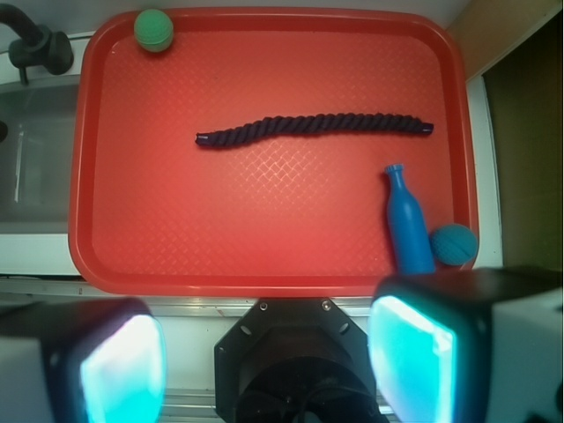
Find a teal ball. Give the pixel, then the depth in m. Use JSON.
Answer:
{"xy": [453, 244], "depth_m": 0.271}

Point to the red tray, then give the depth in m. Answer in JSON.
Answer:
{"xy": [264, 229], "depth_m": 0.298}

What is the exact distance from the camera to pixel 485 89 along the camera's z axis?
0.322m

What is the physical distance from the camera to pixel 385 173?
30.1cm

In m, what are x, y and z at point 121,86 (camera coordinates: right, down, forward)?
(-0.160, -0.140, 0.306)

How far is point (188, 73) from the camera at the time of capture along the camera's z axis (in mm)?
307

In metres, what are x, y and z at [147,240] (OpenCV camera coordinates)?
(-0.123, 0.025, 0.296)

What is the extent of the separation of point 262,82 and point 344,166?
12.5cm

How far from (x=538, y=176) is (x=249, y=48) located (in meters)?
0.324

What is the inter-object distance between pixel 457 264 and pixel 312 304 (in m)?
0.148

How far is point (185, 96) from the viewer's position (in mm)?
305

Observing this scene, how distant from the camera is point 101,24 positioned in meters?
0.310

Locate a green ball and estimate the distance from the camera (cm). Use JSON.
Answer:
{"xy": [153, 31], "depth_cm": 28.5}

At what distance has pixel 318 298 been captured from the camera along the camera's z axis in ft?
0.944

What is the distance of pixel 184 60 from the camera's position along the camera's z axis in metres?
0.308

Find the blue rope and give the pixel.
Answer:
(314,129)

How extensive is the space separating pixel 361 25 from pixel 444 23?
0.320ft

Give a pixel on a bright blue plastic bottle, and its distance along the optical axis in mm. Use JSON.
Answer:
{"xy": [408, 226], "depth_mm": 274}

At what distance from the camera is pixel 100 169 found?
0.987ft
